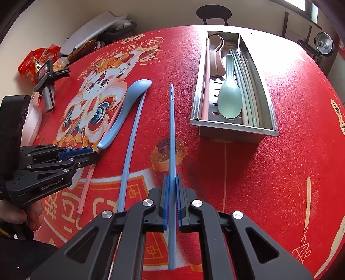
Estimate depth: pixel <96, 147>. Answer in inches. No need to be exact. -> Approximately 8 in.
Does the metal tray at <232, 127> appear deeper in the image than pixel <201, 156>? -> No
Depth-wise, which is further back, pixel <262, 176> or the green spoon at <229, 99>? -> I'd go with the green spoon at <229, 99>.
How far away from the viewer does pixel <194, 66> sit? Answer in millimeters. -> Depth: 230 mm.
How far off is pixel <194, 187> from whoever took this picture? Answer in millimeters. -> That's 145 mm.
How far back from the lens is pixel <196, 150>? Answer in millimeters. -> Estimated at 162 mm.
